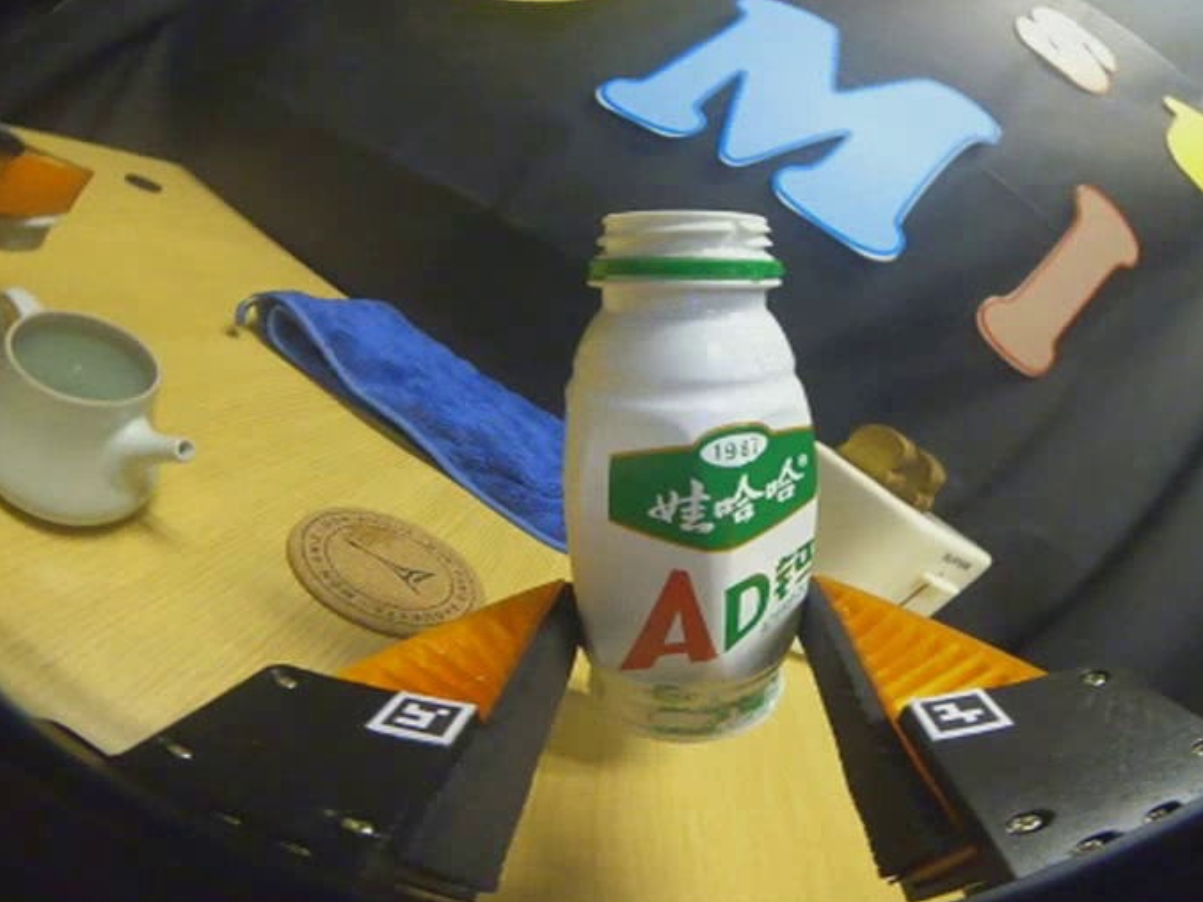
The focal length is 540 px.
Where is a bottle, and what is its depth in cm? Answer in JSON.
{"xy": [686, 402], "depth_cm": 10.0}
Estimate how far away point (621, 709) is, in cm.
12.9
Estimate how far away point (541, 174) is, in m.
0.48
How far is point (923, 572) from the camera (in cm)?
32.6
